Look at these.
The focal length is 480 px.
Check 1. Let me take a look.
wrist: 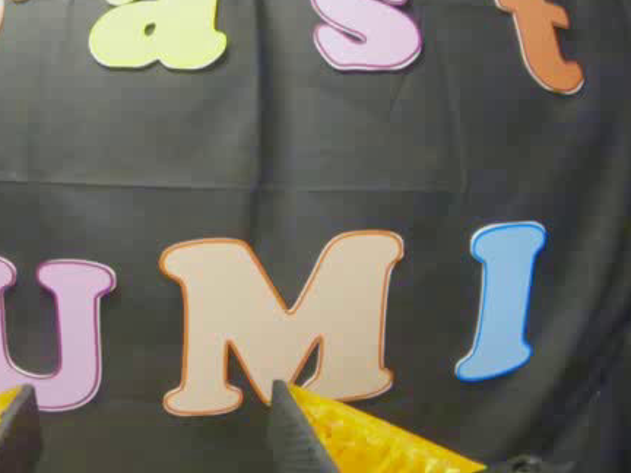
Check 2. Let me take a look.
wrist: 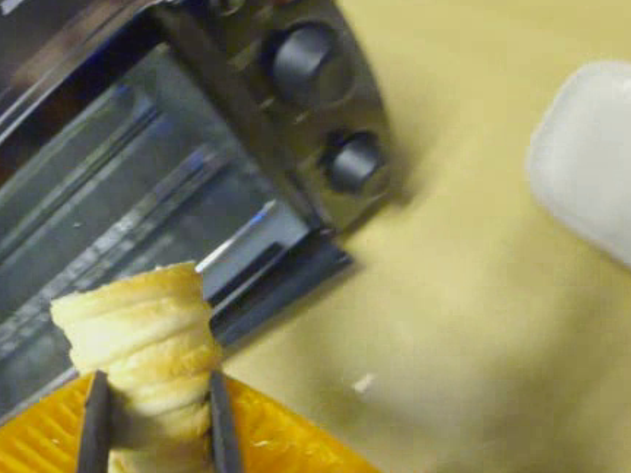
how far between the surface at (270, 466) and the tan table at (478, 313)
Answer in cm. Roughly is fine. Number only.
18

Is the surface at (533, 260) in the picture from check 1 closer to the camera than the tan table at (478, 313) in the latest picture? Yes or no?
no

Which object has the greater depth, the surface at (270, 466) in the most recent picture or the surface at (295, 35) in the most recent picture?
surface at (295, 35) in the most recent picture

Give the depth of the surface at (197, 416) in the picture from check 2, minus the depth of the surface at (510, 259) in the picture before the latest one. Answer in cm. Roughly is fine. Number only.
-66

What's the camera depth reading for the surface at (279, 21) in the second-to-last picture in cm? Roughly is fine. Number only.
72

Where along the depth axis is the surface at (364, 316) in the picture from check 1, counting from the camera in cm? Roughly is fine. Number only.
72

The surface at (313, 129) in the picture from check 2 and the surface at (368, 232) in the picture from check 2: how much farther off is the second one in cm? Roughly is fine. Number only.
9

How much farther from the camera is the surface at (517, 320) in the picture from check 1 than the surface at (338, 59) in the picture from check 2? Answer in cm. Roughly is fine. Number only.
63

